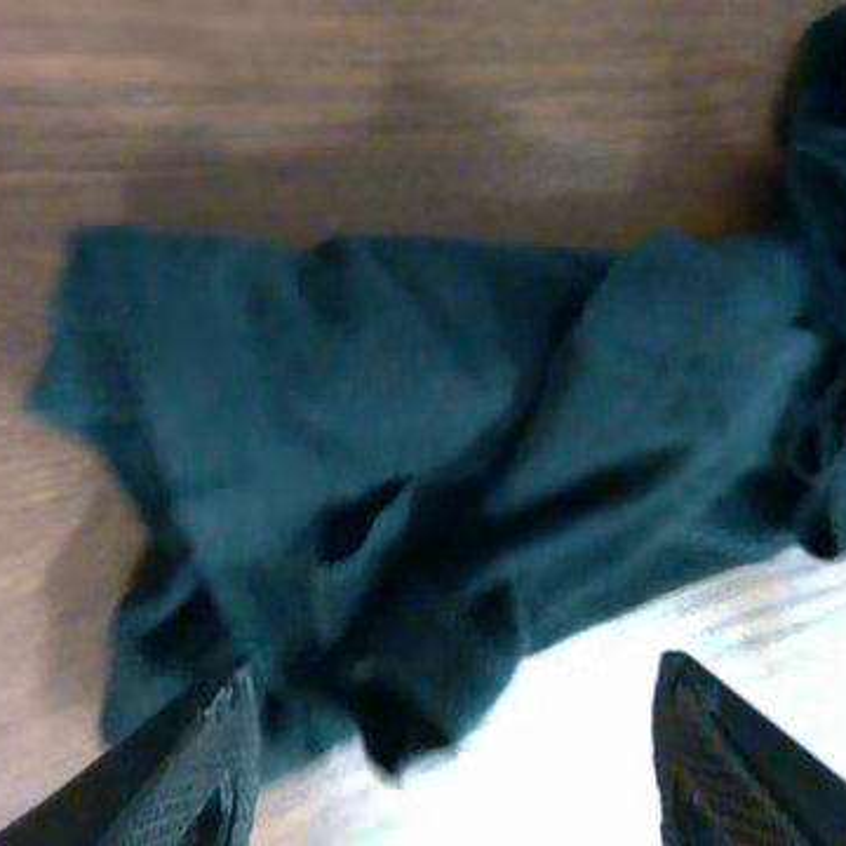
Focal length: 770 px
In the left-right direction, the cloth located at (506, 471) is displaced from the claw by 1.1 centimeters to the right.
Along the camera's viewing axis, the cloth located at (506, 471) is 16.7 centimeters out.
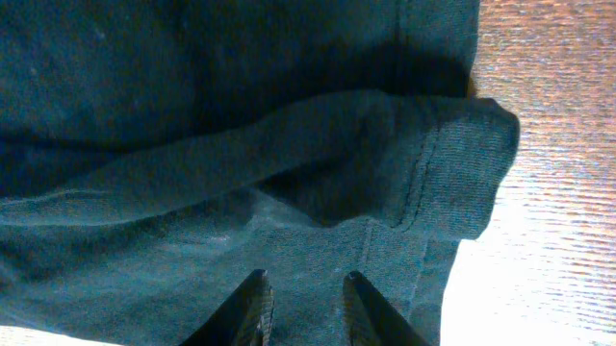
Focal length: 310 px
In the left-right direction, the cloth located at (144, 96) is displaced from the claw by 5.9 centimeters to the left.
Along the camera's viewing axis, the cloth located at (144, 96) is 11.5 centimeters out.
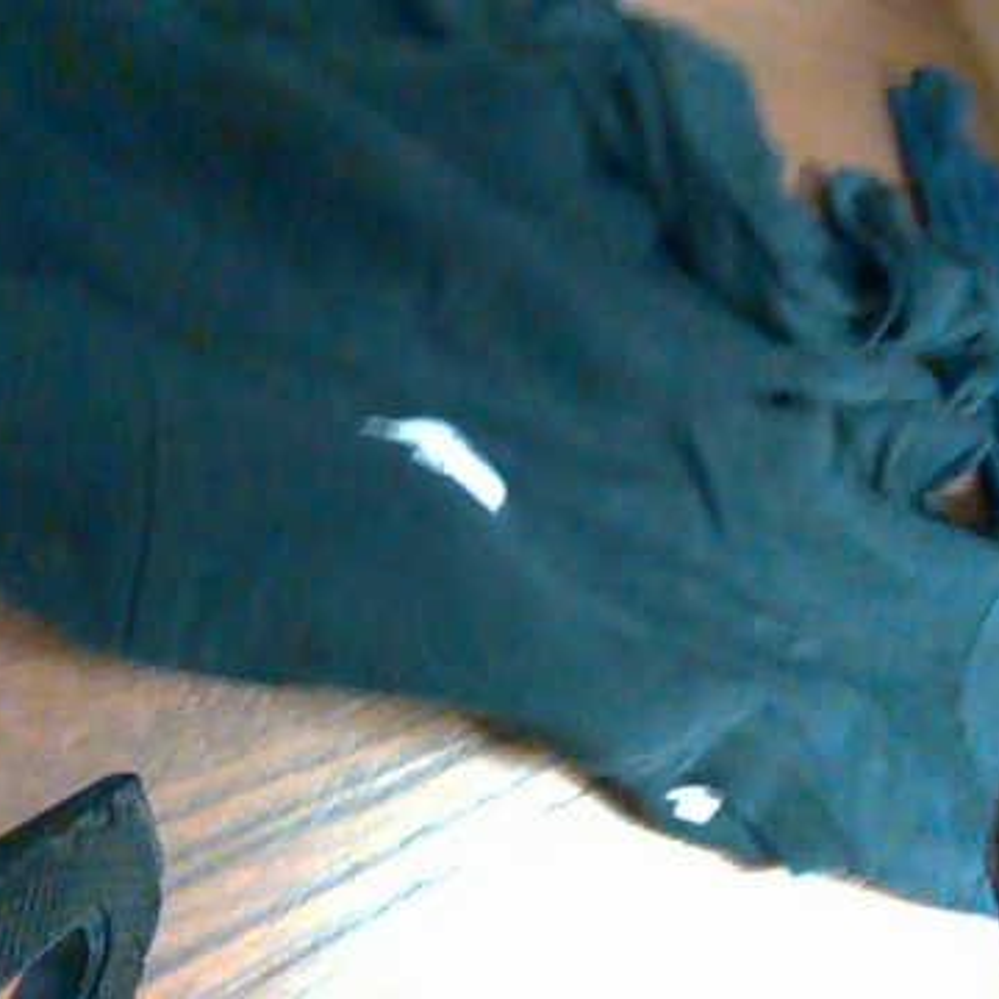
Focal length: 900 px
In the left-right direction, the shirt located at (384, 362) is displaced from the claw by 4.6 centimeters to the left.
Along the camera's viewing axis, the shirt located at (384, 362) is 21.5 centimeters out.
